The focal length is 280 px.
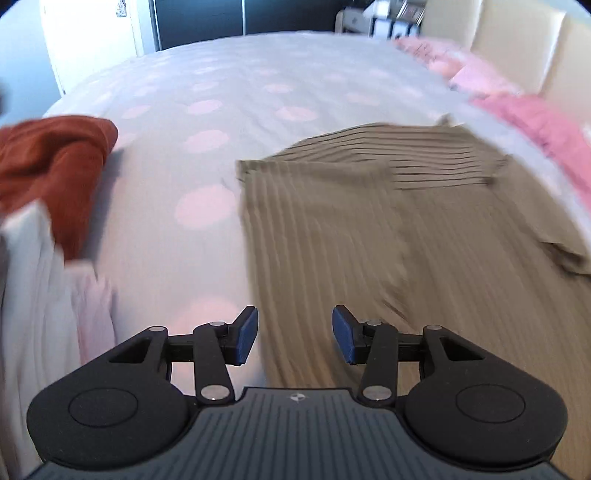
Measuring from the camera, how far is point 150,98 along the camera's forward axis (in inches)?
20.77

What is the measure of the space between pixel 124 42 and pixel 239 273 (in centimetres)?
230.0

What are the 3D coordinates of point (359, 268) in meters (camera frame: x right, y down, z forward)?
(0.058, 0.023, 0.245)

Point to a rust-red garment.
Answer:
(55,162)

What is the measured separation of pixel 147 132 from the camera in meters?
0.42

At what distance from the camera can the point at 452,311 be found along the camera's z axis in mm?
224

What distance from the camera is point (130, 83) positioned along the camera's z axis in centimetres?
63.2

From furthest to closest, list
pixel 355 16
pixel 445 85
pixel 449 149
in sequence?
pixel 355 16 → pixel 445 85 → pixel 449 149

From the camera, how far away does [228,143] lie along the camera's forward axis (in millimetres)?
384

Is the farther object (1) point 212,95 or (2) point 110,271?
(1) point 212,95

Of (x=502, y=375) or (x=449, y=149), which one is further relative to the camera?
(x=449, y=149)

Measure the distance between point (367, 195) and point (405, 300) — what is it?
0.12 m

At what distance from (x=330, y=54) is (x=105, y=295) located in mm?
944

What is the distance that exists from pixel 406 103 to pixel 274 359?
23.36 inches

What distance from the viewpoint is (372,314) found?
220 mm

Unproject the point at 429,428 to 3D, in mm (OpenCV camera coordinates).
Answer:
(29, 41, 45)

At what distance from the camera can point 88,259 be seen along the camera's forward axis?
245 mm

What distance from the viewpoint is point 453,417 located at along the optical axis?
0.151 ft
